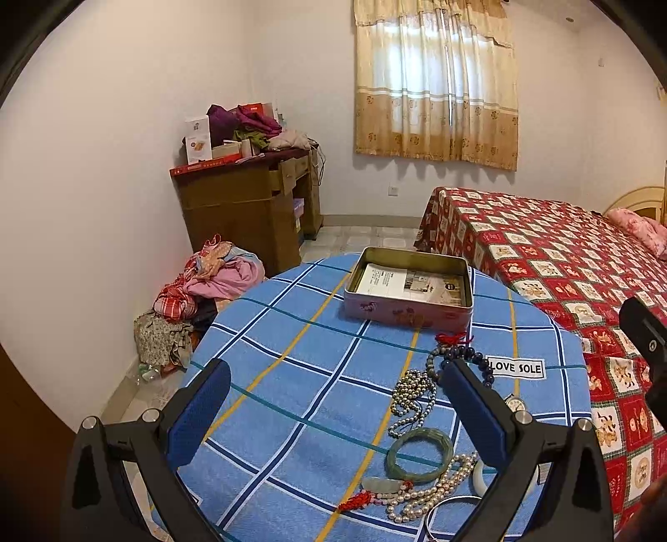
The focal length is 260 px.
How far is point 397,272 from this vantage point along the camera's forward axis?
0.50m

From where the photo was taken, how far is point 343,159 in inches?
82.37

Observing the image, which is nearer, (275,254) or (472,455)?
(472,455)

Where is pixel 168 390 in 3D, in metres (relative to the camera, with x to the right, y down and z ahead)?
(-0.766, 0.469, 0.916)

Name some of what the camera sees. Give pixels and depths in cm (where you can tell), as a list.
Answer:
- grey bead strand (411,395)
- open tin (411,287): 45.7 cm
- pearl necklace (433,491)
- green bangle (419,454)
- blue checked counter (291,375): 30.9 cm

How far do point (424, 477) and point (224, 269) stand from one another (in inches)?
48.62

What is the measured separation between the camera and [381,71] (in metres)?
1.54

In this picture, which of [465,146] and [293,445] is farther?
[465,146]

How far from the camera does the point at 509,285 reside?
512 millimetres

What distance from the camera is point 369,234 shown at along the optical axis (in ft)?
7.33

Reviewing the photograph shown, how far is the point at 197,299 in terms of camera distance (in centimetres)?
112.2

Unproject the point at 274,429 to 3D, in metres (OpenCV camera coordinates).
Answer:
(-0.067, 0.153, 0.241)

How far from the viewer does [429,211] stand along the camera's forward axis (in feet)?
4.83

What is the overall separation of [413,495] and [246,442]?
177mm

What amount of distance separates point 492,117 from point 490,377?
92.60 inches

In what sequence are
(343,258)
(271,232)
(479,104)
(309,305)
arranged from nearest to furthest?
(309,305)
(343,258)
(271,232)
(479,104)

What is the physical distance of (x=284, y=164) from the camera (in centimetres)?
114.9

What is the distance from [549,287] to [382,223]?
2021 mm
